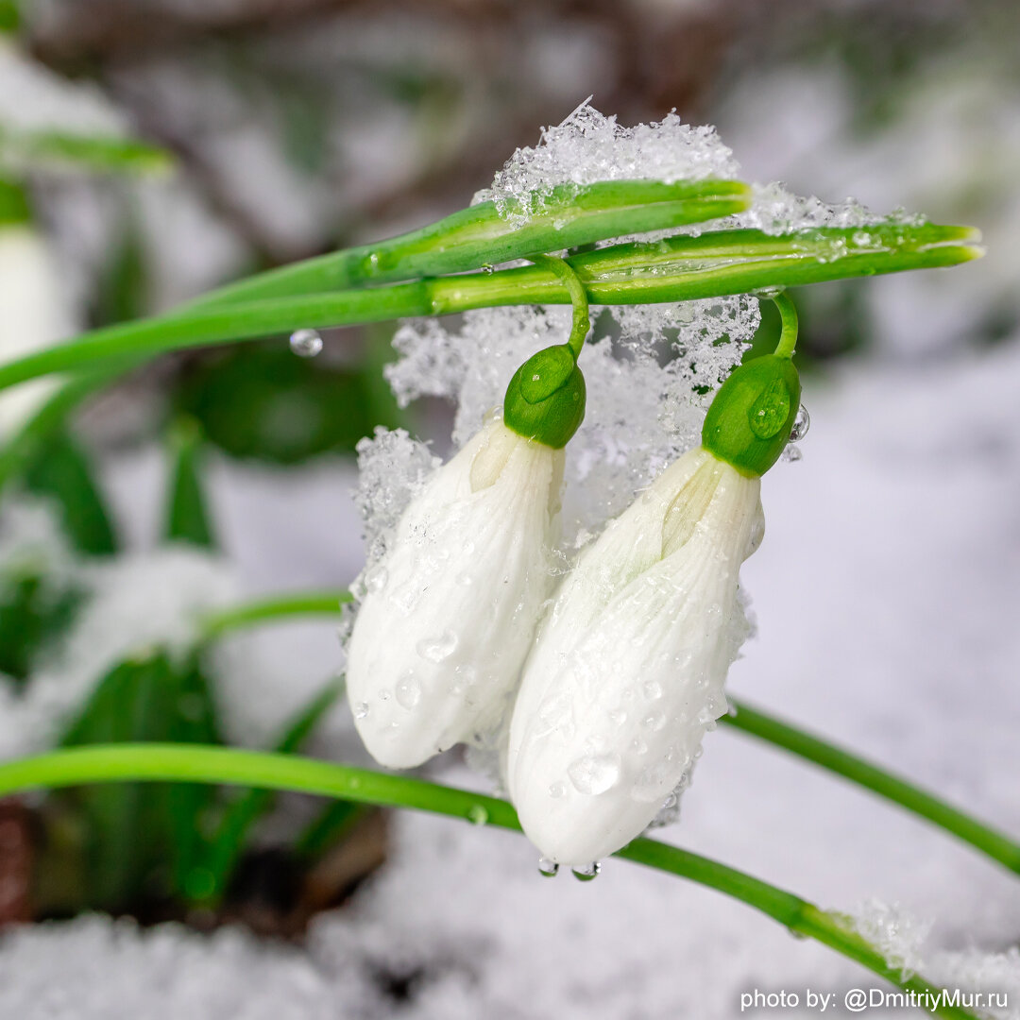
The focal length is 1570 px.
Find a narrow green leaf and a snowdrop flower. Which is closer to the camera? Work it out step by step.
Narrow green leaf: at (259, 800), depth ≈ 11.9 cm
Snowdrop flower: at (648, 637), depth ≈ 7.5 cm
Comparison: 7.5 < 11.9
Answer: snowdrop flower
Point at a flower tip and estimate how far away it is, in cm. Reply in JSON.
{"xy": [547, 398], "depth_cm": 7.8}
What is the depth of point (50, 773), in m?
0.091
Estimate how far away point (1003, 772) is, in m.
0.133
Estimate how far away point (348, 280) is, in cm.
8.5
